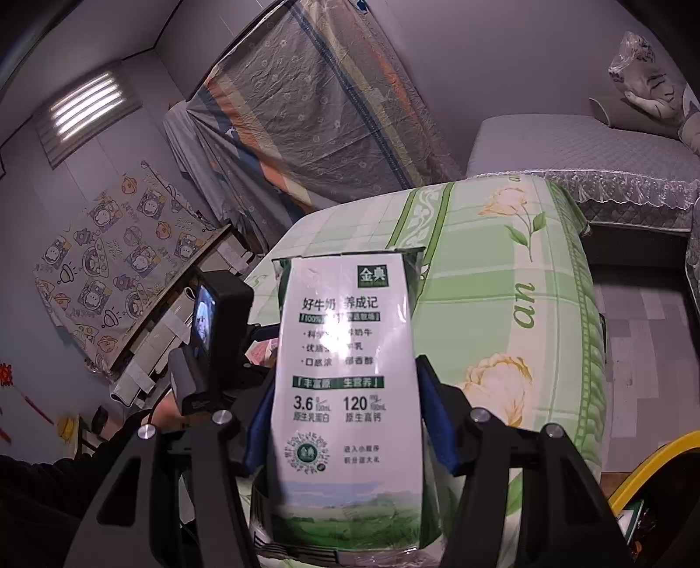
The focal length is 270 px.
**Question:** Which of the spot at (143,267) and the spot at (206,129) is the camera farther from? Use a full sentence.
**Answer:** Given the spot at (143,267) and the spot at (206,129), the farther one from the lens is the spot at (143,267).

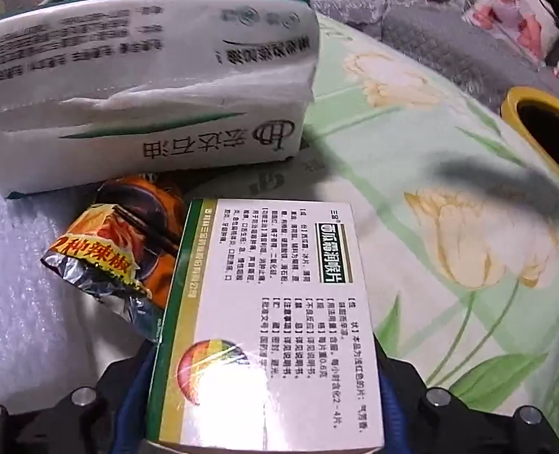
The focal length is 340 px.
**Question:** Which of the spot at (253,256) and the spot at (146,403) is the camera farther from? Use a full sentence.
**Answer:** Given the spot at (253,256) and the spot at (146,403), the farther one from the lens is the spot at (253,256).

